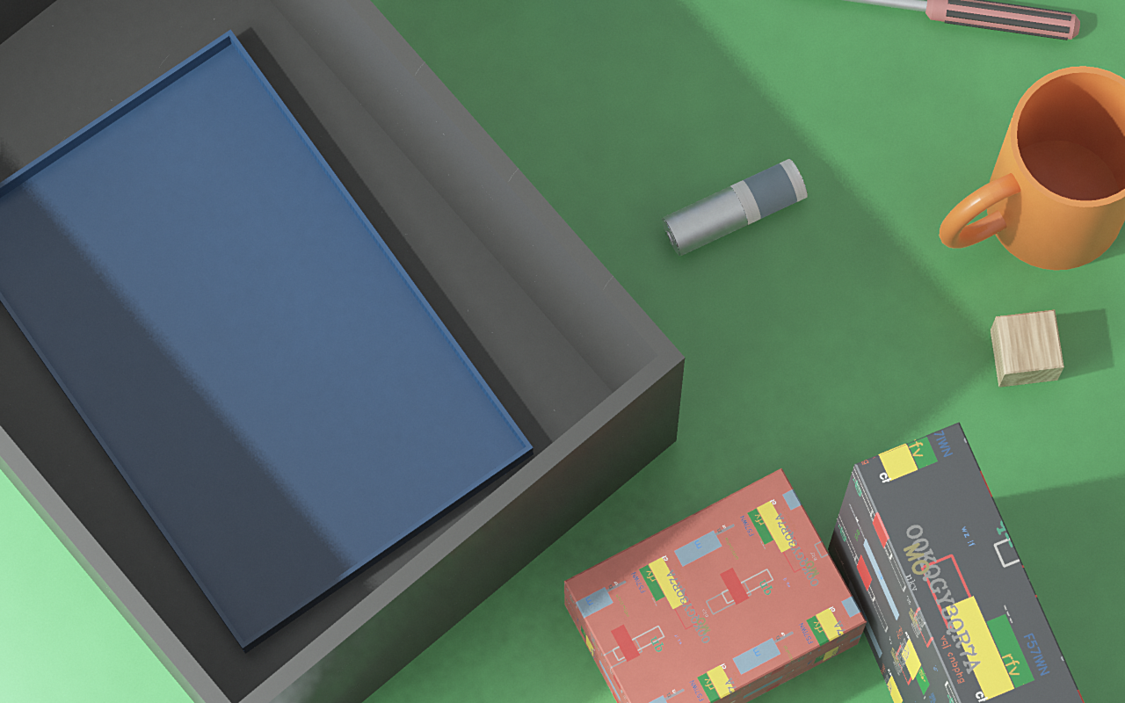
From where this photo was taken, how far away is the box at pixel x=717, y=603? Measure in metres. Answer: Around 1.81 meters
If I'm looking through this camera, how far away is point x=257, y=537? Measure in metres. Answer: Around 1.88 meters
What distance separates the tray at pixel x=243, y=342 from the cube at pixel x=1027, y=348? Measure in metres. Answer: Around 0.38 meters
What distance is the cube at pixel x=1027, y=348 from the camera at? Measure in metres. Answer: Around 1.88 meters
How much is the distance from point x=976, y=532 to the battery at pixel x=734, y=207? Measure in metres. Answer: Around 0.28 meters
